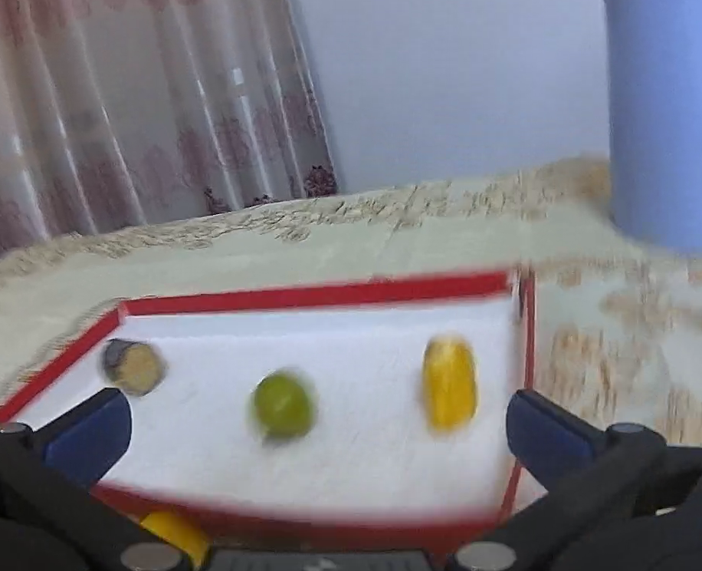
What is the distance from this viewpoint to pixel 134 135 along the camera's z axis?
42.80 inches

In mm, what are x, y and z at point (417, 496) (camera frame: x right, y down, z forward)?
(31, 97, 248)

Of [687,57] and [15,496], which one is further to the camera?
[687,57]

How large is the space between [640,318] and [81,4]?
1096 millimetres

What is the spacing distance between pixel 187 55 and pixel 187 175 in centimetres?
27.9

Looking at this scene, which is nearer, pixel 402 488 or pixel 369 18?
pixel 402 488

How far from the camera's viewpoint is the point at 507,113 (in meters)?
1.137

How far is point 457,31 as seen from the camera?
3.624ft

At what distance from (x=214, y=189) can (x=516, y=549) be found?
51.71 inches

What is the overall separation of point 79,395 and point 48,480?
35.8 centimetres

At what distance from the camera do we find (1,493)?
7.0 cm

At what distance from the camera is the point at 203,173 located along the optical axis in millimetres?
1263

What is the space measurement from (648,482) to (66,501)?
0.274 feet

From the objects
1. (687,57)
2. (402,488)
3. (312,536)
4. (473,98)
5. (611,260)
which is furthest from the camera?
(473,98)

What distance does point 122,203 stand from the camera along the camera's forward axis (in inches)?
43.42

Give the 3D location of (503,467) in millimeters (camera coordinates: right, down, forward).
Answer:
(71, 85, 250)

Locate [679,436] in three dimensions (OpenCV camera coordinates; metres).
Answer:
(0.157, 0.073, 0.233)

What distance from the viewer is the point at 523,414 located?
0.398ft

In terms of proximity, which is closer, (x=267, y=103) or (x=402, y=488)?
(x=402, y=488)

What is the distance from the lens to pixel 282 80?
54.23 inches

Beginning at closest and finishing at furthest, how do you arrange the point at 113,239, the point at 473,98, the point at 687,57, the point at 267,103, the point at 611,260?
the point at 687,57, the point at 611,260, the point at 113,239, the point at 473,98, the point at 267,103

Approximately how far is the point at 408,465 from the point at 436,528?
76 millimetres

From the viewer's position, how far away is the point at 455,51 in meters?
1.131
